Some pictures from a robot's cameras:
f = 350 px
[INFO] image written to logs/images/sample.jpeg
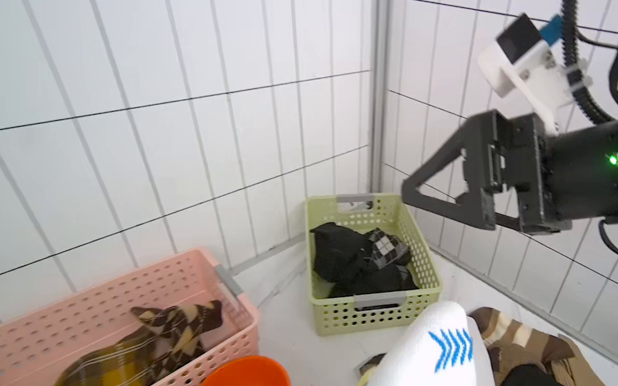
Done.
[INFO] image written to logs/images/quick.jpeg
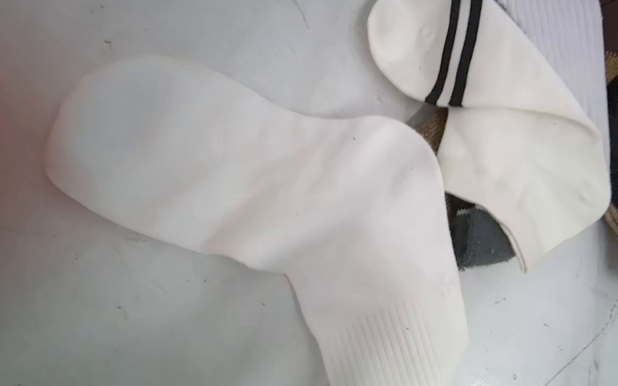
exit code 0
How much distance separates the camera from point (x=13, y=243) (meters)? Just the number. 0.159
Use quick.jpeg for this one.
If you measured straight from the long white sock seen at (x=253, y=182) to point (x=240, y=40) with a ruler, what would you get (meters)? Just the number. 0.071
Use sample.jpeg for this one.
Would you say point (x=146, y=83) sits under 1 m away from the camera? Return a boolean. True
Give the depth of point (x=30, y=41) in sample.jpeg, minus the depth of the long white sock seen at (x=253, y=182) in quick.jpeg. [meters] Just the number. 0.302
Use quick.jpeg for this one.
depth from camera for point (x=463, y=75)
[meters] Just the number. 0.175
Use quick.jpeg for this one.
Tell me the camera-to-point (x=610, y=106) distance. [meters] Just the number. 0.177
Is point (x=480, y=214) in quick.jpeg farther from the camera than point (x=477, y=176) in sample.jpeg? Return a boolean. False
